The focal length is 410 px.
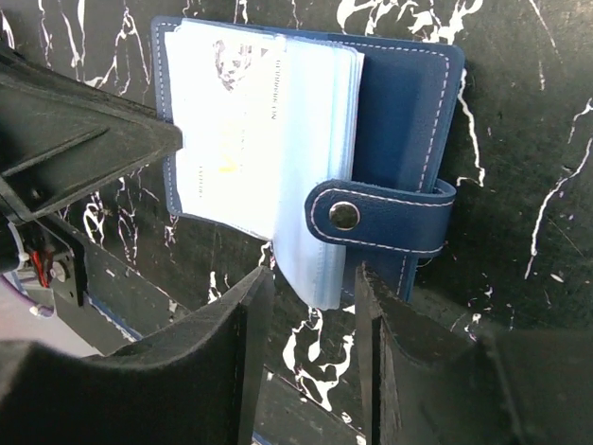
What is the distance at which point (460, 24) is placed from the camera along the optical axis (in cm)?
13.7

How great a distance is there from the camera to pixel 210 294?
0.889 feet

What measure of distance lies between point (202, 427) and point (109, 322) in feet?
1.104

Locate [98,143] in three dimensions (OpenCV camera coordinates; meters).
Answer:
(-0.096, -0.039, 0.209)

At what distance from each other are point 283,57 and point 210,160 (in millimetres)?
67

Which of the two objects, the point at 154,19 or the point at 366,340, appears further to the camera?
the point at 154,19

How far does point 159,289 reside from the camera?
1.017 ft

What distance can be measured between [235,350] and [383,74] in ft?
0.313

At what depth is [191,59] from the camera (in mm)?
197

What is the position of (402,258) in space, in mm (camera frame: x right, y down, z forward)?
(38, 13, 142)

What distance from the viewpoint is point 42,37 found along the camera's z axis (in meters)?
0.300

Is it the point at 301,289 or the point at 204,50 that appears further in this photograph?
the point at 204,50

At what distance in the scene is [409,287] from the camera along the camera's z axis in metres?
0.150

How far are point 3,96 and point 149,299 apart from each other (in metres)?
0.177

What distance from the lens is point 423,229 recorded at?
129 mm

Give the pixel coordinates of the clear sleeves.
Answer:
(314, 137)

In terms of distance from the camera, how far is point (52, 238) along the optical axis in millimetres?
380
